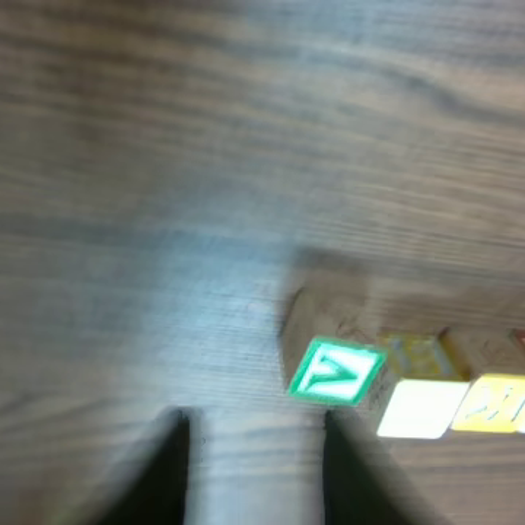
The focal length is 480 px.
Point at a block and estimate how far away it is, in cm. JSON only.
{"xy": [420, 385], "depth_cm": 18.1}
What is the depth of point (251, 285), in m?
0.189
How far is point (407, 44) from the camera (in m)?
0.145
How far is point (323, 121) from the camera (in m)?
0.157
